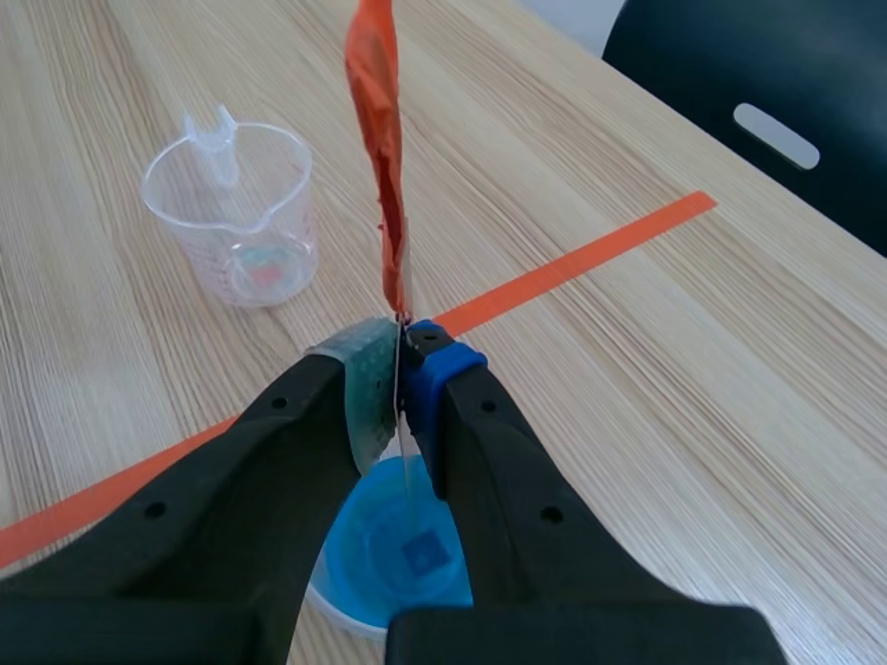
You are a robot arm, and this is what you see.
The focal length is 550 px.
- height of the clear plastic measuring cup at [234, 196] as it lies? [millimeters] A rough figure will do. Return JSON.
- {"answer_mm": 88}
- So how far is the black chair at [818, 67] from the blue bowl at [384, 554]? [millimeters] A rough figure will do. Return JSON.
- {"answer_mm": 603}
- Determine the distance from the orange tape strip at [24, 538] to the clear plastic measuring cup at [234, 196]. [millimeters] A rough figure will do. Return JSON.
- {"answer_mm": 227}
